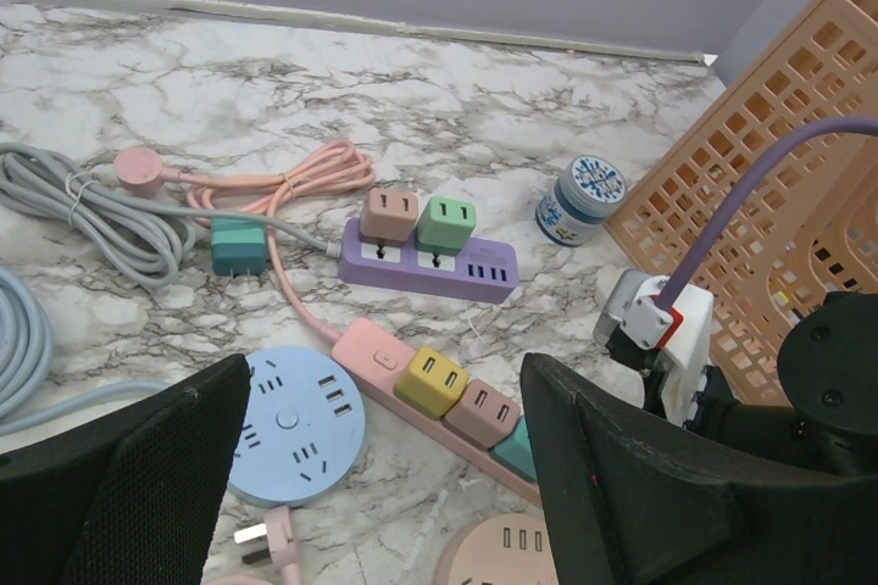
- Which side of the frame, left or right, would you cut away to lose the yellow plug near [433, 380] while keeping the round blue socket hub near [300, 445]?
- right
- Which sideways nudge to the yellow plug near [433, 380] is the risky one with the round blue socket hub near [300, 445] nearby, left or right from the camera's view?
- left
